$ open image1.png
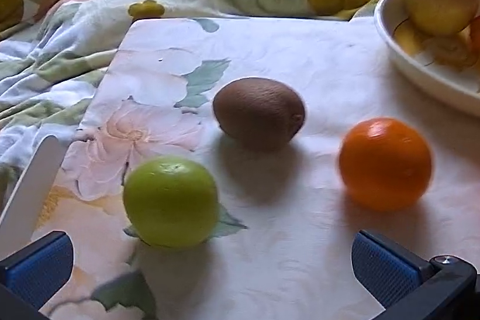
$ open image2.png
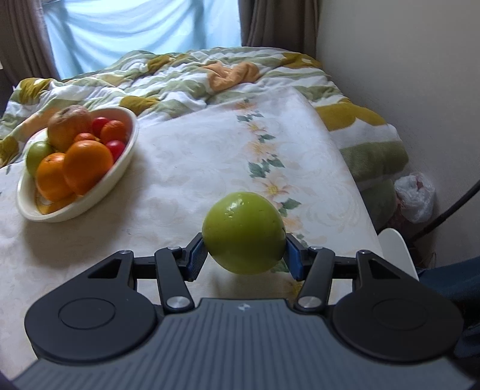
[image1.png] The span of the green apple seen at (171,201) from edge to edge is 49 mm.
